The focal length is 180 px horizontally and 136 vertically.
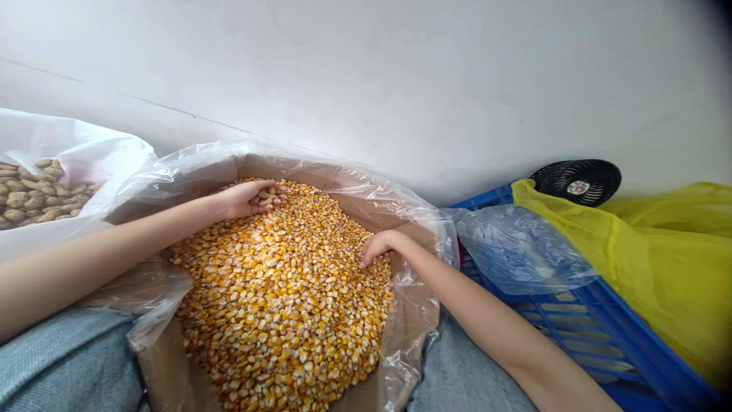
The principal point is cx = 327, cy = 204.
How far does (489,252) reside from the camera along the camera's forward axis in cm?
35.0

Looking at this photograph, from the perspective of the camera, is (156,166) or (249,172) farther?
(249,172)

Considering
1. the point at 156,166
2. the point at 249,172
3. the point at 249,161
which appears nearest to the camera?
the point at 156,166

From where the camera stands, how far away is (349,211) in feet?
1.570

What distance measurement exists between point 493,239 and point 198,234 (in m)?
0.534

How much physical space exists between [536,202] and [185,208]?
548mm

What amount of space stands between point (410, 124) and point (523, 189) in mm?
309

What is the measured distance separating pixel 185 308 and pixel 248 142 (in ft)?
1.158

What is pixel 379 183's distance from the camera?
15.06 inches

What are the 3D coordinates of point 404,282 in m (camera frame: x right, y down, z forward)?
(0.138, 0.186, 0.322)

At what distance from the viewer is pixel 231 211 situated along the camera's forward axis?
249 millimetres

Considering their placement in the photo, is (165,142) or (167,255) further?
(165,142)

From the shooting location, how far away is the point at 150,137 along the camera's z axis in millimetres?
354

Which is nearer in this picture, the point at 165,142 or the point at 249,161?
the point at 249,161

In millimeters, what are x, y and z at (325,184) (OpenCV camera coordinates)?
(-2, -62, 425)

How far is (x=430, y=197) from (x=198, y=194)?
53.5 centimetres

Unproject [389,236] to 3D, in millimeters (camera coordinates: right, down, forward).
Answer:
(106, 72, 304)

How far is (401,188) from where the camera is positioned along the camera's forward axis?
15.29 inches

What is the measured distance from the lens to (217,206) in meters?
0.234

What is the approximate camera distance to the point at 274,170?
1.115ft

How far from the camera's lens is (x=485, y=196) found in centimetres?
43.0

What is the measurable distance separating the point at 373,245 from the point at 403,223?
16.2cm

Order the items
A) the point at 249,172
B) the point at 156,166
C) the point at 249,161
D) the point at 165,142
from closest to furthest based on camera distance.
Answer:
1. the point at 156,166
2. the point at 249,161
3. the point at 249,172
4. the point at 165,142
